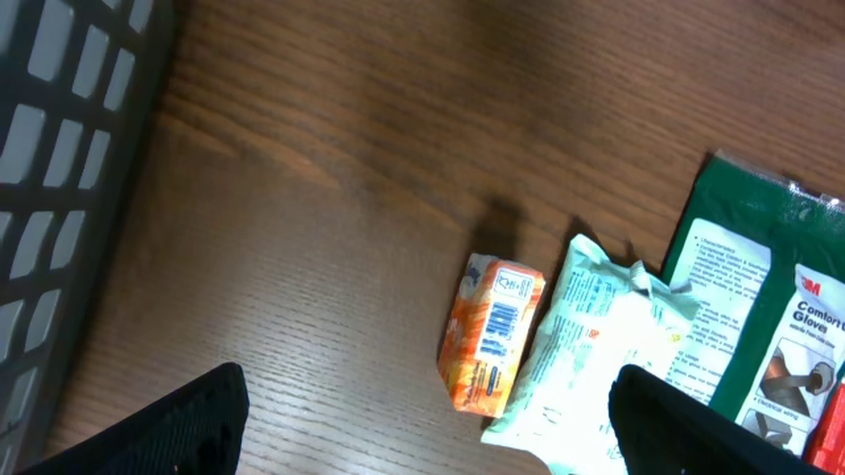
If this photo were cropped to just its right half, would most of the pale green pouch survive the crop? yes
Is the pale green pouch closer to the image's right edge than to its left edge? yes
